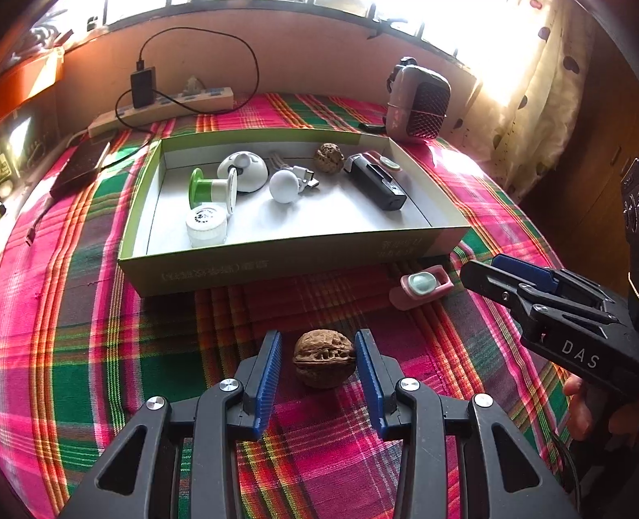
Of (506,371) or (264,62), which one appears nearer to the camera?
(506,371)

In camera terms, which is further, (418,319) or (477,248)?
(477,248)

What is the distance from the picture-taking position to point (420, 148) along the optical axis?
363 mm

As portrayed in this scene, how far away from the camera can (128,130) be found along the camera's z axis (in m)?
0.265

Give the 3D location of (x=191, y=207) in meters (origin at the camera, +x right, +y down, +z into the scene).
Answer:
(-0.087, -0.037, 0.153)

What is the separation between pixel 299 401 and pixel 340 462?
0.038 meters

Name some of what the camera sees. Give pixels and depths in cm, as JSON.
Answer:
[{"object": "cloth", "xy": [113, 342], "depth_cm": 10.1}, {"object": "box", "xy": [276, 260], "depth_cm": 13.4}]

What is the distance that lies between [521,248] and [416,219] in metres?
0.176

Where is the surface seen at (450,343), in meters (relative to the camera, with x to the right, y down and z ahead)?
(0.088, 0.055, 0.145)

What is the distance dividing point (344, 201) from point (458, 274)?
0.116m

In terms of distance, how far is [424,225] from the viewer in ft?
0.706

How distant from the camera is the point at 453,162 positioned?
0.367m

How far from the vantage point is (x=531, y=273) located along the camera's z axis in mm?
136

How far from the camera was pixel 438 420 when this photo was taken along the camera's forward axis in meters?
0.056

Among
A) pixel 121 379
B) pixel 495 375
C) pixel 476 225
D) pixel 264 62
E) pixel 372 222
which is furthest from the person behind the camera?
pixel 264 62

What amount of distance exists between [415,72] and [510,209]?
258mm

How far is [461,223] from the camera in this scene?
7.16 inches

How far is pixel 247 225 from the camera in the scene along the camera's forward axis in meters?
0.172
